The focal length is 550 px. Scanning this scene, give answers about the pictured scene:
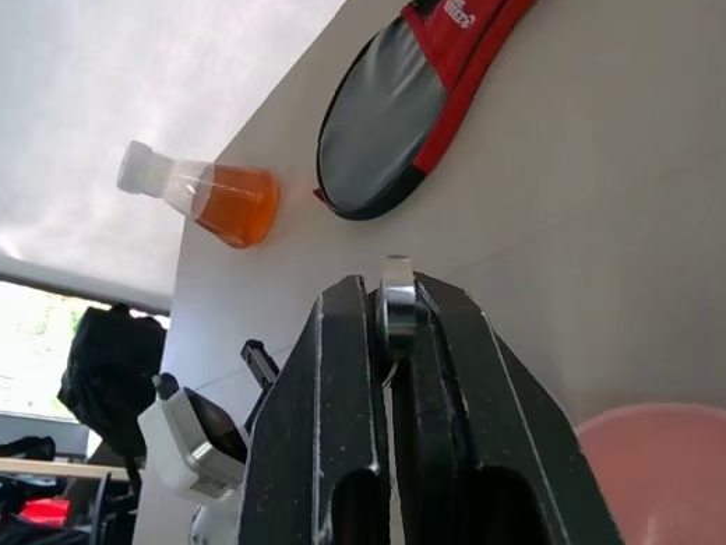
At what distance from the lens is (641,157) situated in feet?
0.917

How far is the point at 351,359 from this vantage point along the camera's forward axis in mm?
70

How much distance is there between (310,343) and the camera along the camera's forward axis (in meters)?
0.076

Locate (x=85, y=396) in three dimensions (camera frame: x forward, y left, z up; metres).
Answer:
(1.382, 0.717, -0.320)

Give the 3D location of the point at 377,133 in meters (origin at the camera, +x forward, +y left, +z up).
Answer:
(0.459, -0.012, 0.117)

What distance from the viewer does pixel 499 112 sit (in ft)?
1.218

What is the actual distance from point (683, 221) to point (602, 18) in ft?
0.466

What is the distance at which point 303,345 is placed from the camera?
76 millimetres

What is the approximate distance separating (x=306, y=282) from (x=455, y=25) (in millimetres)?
263

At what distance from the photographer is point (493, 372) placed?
0.070 m

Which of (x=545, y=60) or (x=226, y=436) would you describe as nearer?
(x=226, y=436)

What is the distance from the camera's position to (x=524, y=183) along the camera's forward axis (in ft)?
1.109

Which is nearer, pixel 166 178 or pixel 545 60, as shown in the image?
pixel 545 60

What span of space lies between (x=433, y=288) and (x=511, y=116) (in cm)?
30.4

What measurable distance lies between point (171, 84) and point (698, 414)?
3.377 feet

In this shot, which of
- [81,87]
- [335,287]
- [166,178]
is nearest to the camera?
[335,287]

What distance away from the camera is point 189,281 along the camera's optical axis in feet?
2.790

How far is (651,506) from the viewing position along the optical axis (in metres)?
0.224

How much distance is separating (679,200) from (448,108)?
0.594 ft

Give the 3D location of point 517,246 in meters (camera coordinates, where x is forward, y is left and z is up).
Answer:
(0.329, -0.090, 0.015)

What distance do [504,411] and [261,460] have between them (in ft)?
0.093

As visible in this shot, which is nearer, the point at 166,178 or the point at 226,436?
the point at 226,436

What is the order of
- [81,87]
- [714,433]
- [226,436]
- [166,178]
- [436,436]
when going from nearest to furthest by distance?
1. [436,436]
2. [714,433]
3. [226,436]
4. [166,178]
5. [81,87]
